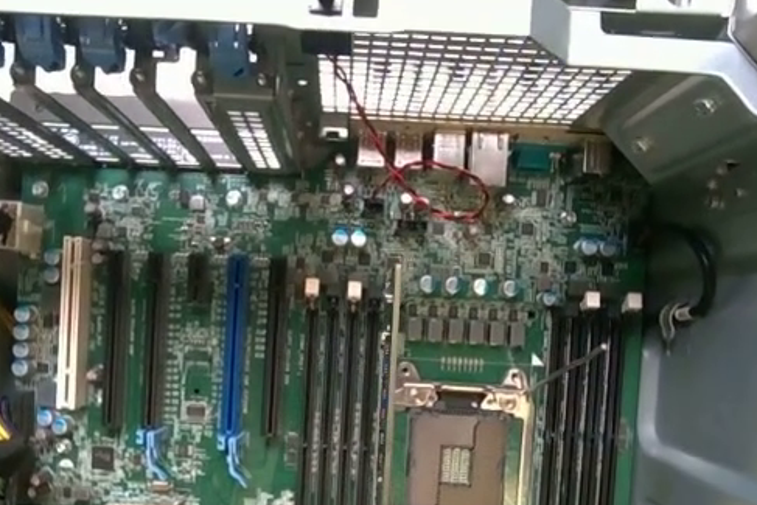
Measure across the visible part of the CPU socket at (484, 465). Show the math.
Real size ≈ 6.4 cm
Edges: (406, 462), (530, 468)
Apparent size = √((530 − 406)² + (468 − 462)²) = 124 px
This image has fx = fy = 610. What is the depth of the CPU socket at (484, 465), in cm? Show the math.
Distance = focal length × real size ÷ apparent size = 610 × 6.4 ÷ 124 = 31.5 cm
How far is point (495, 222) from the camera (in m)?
0.311
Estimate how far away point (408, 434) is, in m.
0.314
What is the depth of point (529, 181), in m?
0.310
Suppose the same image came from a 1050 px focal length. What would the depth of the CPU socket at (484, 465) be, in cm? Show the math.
Distance = focal length × real size ÷ apparent size = 1050 × 6.4 ÷ 124 = 54.2 cm
